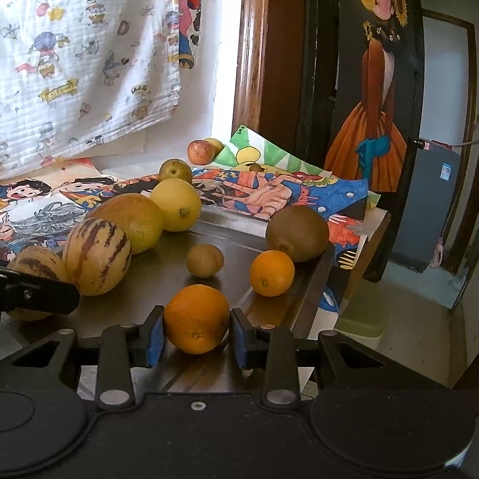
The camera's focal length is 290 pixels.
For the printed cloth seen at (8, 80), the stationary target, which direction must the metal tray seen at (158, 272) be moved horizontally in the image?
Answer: Left
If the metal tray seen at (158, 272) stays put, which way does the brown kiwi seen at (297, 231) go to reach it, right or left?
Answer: Left
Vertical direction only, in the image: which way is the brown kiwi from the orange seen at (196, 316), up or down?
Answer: Up
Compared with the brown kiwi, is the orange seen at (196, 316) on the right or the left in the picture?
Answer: Left
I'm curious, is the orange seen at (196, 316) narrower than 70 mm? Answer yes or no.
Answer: Yes
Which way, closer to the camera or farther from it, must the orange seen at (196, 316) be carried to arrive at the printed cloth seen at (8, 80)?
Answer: Farther
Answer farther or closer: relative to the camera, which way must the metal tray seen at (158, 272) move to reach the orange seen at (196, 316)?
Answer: Closer
